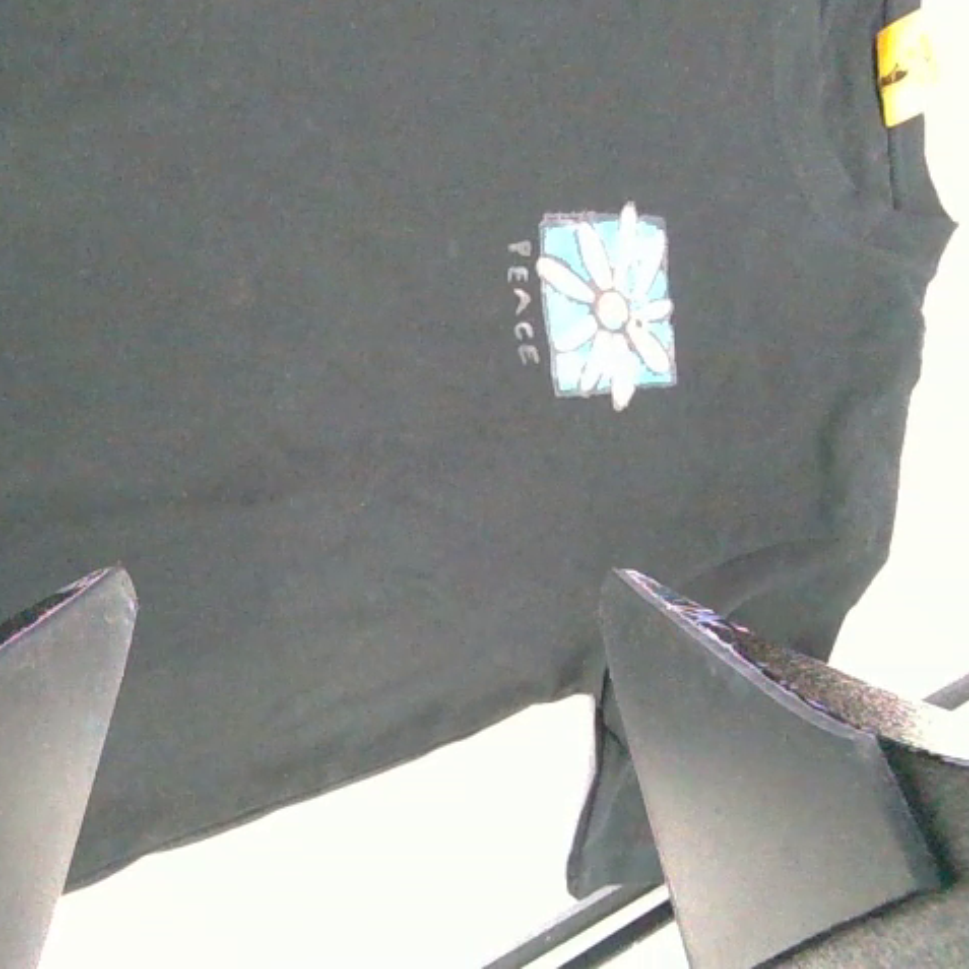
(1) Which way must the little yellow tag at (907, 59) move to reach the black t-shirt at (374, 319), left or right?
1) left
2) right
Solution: 1
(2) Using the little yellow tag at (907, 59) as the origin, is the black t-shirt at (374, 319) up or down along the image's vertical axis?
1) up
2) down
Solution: 2
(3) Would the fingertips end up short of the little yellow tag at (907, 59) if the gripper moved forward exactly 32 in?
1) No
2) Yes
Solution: 1
